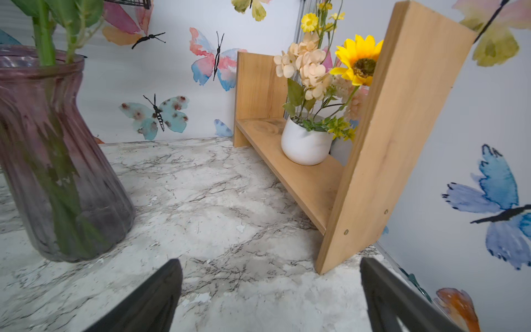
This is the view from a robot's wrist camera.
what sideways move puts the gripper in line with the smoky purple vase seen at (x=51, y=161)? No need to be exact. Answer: Left 0.20 metres
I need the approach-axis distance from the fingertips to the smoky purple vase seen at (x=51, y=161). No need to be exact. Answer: Around 0.09 metres
